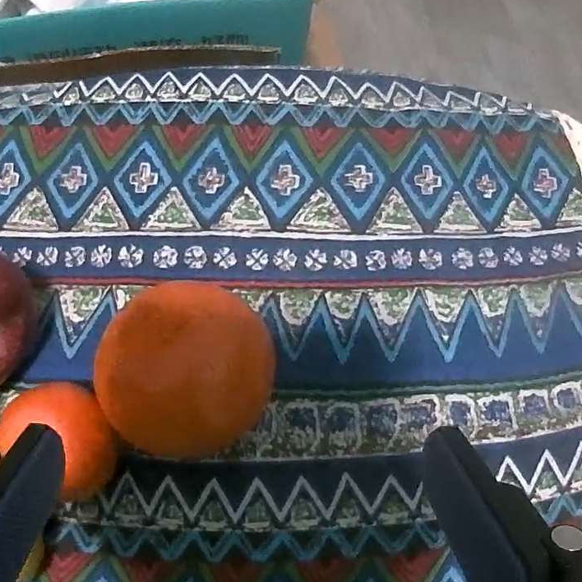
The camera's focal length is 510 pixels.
The real-world width of the big orange at <186, 358> is close to 6cm.
In the depth comparison of the teal box and the big orange at <186, 358>, the closer one is the big orange.
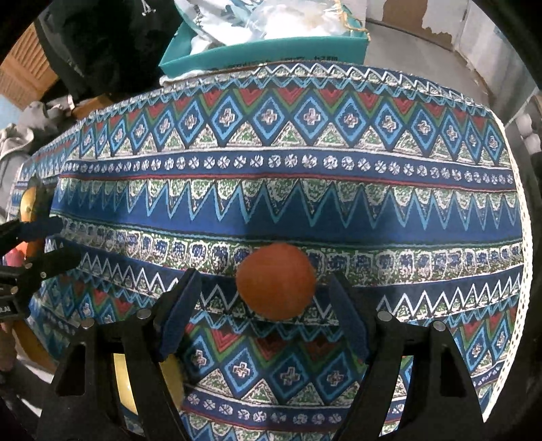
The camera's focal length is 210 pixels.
The real-world width of the orange at <275, 279> is close to 4cm.
